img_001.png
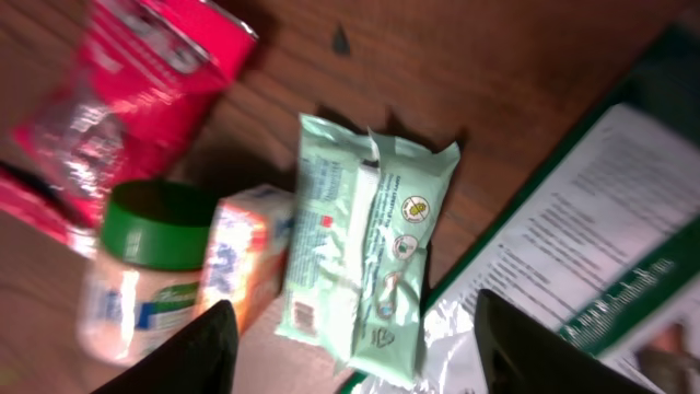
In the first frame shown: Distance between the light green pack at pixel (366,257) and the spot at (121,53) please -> Looks like 16.7 centimeters.
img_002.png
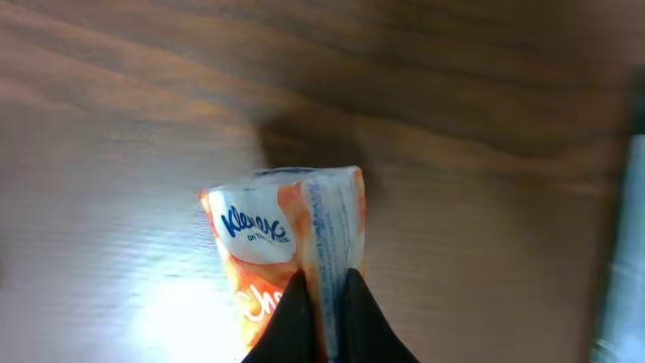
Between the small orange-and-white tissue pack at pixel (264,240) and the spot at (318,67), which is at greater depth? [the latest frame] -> The spot at (318,67) is the farther one.
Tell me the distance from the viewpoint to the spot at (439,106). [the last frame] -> The camera is 16.5 centimeters from the spot at (439,106).
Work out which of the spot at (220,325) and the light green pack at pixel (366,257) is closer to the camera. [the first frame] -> The spot at (220,325) sits closer.
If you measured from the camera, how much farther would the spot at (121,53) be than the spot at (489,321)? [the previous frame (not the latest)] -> Something like 10.0 centimeters.
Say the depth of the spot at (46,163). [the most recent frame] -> It's about 14.4 centimeters away.
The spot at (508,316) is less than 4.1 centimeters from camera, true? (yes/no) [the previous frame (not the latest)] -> No.
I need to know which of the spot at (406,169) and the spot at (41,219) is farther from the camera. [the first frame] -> The spot at (41,219).
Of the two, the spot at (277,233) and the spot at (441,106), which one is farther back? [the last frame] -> The spot at (441,106), I'd say.
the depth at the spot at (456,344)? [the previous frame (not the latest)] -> Approximately 18.3 centimeters.
